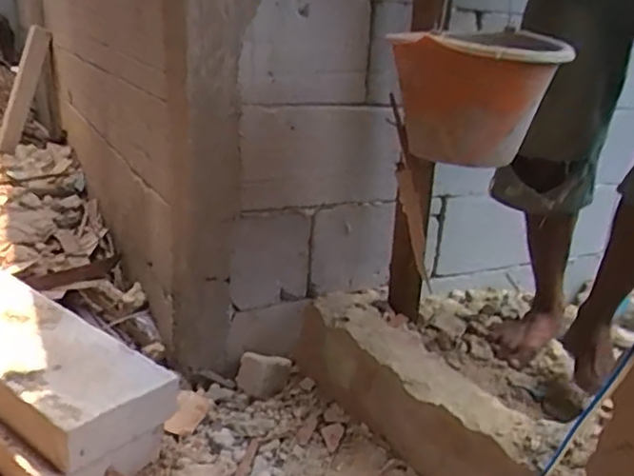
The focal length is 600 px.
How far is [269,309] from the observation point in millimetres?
1275

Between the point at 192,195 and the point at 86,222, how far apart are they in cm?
101.5

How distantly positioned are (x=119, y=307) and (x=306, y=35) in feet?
2.66

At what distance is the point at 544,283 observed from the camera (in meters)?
1.25

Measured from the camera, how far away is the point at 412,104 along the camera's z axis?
0.92 meters

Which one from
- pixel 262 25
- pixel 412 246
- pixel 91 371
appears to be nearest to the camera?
pixel 91 371

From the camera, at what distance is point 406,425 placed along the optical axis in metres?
0.93

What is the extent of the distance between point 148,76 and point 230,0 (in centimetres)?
32.7

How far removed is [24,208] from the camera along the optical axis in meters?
2.13

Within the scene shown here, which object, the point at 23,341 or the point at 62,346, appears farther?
the point at 23,341

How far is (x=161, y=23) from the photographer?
111.8 centimetres

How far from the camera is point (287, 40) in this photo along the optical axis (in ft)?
3.48

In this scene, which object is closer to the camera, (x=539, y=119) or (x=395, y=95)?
(x=539, y=119)

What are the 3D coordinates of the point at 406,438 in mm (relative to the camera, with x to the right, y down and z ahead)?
(138, 308, 928)

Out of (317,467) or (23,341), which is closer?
(317,467)

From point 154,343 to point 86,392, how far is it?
472mm

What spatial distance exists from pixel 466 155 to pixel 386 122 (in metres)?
0.37

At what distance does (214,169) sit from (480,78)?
521 millimetres

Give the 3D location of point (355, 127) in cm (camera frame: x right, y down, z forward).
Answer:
(7.7, -22.1, 119.9)

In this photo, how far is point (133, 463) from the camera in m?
0.96

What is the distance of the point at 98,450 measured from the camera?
2.780 ft

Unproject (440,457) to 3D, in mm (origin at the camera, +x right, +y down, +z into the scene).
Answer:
(176, 313, 859)

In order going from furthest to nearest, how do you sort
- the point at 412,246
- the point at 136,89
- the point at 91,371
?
the point at 136,89 > the point at 412,246 > the point at 91,371
